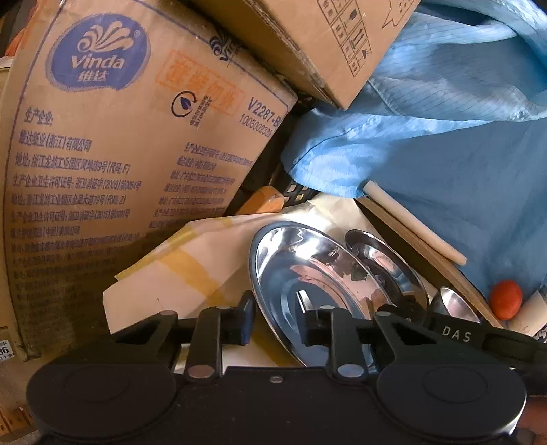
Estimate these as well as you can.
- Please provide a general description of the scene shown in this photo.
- Several shiny metal dishes stand tilted in the middle of the scene, beyond a dark gripper in the foreground. Printed cardboard boxes occupy the left and top, while light blue fabric hangs at the upper right. A small red, rounded object is visible near the right edge.
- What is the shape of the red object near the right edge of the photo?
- Round, like a ball.
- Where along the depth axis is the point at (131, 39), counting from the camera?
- 3 inches
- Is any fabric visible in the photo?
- Yes, there is.
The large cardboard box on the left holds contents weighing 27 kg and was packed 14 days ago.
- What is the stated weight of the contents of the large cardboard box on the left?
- The contents are stated to weigh 27 kg.
